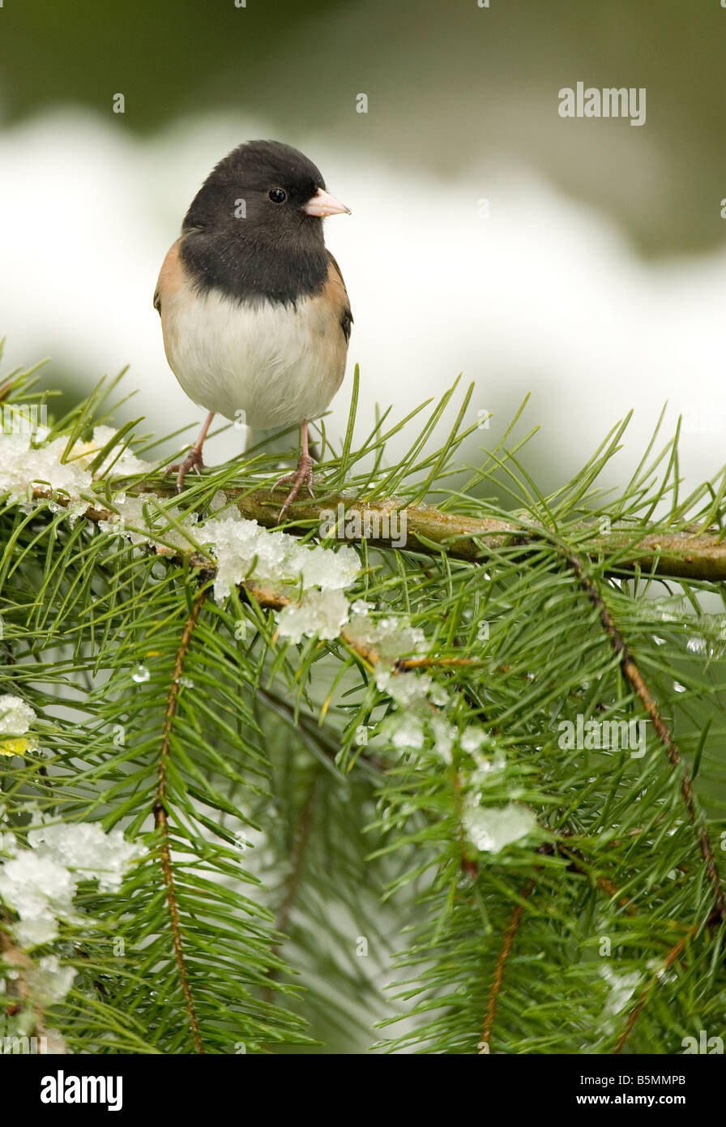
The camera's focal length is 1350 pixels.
What would you say the width of the bird is, in inches? ~2.6 inches
